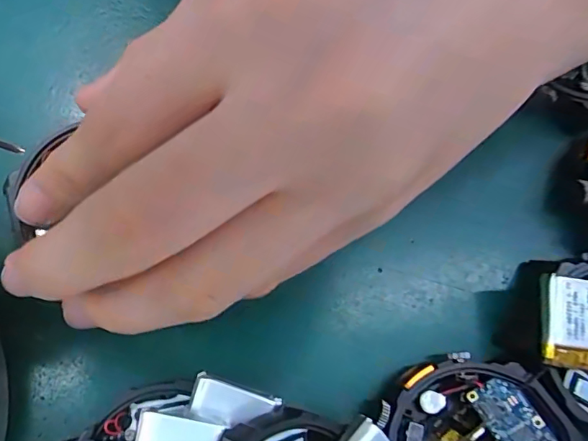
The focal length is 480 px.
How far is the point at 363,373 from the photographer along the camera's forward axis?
16.3 centimetres

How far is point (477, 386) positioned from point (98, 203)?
10.8cm

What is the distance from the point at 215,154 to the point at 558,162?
0.130 meters

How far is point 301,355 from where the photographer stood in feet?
0.630

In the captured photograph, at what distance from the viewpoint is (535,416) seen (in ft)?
0.437

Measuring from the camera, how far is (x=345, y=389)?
165 millimetres

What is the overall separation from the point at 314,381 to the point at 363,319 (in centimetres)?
2.9

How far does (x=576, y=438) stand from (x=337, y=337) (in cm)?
7.4

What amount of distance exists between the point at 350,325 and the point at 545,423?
2.64 inches

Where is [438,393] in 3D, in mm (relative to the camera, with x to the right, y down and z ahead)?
(36, 46, 134)

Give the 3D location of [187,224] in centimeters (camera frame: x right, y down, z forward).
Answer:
(-2.0, 0.1, 8.3)

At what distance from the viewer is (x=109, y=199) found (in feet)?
0.274

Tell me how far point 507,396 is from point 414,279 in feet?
0.174

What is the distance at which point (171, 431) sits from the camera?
4.31 inches

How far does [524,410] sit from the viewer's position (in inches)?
5.26

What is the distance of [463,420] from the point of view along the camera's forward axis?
13.5 centimetres

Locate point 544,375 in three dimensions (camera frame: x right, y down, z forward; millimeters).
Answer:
(62, 40, 137)

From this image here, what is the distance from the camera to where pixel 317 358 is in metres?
0.185
